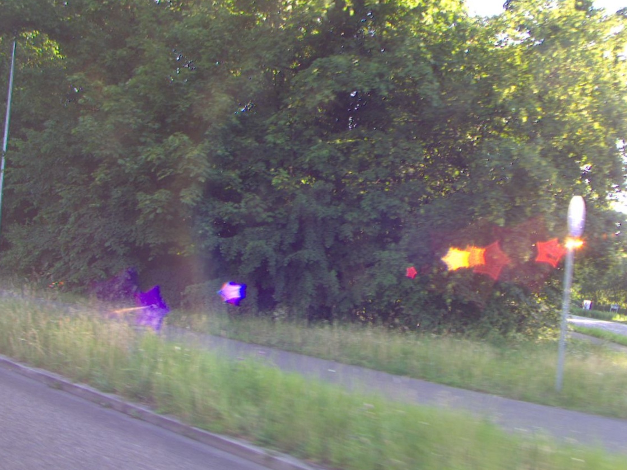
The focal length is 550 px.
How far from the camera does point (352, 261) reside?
49.0ft

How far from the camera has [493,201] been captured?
12.3 m

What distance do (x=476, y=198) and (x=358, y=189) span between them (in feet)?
11.3

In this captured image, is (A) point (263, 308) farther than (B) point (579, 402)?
Yes

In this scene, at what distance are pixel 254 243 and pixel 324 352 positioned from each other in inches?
201

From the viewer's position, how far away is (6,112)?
69.2ft

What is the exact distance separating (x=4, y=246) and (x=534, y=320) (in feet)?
62.3

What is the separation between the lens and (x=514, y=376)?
8.69m

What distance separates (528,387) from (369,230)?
279 inches

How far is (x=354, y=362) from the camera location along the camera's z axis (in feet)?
31.0

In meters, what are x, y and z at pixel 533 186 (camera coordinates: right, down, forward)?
(4.88, -1.03, 12.32)

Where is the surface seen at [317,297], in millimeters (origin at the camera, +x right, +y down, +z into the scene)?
(120, 1713, 15529)

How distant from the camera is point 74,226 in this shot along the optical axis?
16.6 meters

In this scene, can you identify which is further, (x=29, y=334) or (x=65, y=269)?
(x=65, y=269)

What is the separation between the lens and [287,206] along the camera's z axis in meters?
15.8

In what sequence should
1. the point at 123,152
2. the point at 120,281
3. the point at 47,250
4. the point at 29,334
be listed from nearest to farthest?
the point at 29,334 → the point at 123,152 → the point at 120,281 → the point at 47,250

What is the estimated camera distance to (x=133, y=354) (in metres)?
6.80

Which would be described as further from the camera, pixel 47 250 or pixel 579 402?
pixel 47 250

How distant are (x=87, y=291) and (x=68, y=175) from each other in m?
3.30

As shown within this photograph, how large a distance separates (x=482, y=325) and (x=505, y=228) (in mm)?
2609

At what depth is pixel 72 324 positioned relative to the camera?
7.66m

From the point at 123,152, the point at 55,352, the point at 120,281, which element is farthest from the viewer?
the point at 120,281

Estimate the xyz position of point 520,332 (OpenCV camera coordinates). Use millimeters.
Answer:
(6024, 2734, 15759)
